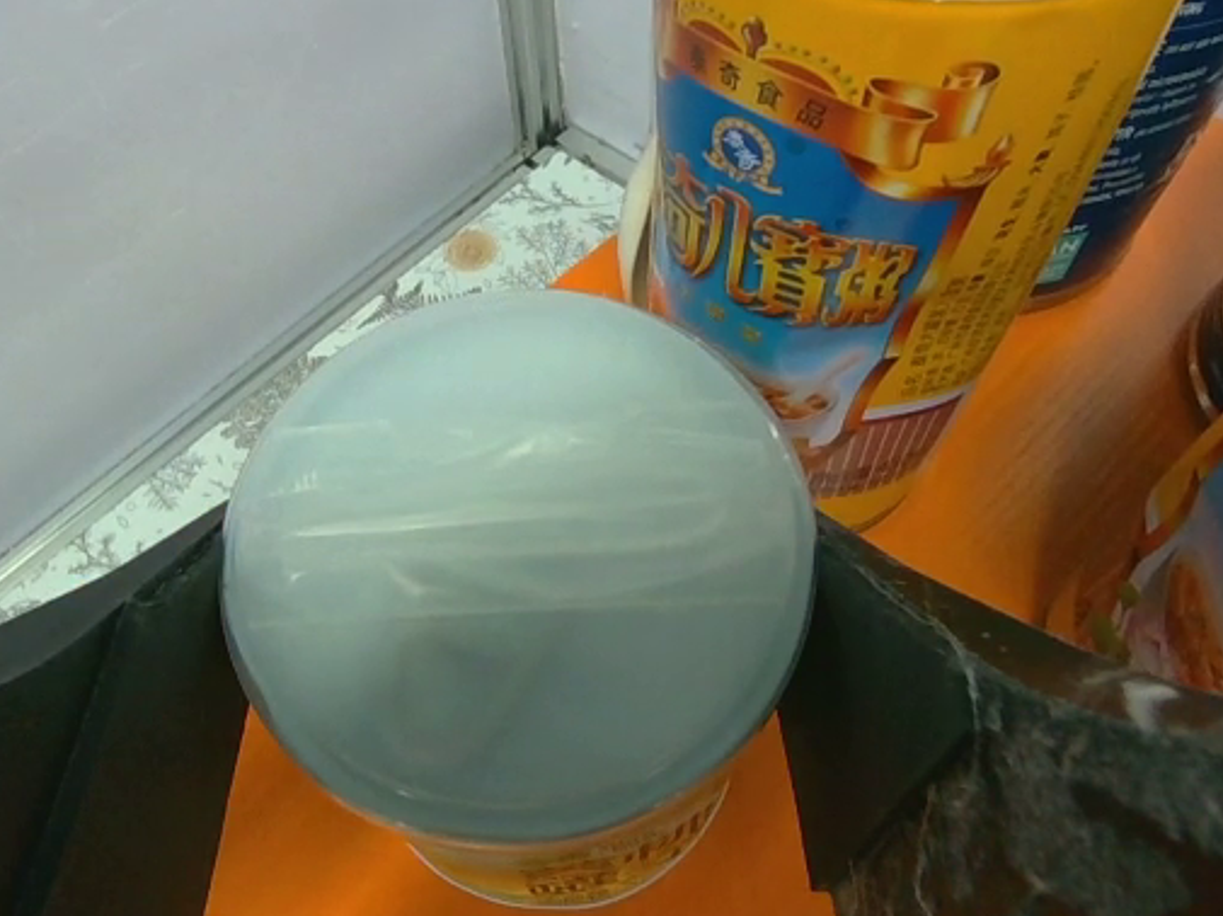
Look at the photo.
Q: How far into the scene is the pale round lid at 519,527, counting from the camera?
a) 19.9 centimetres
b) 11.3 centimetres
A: b
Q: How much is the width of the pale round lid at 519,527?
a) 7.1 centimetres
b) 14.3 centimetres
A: a
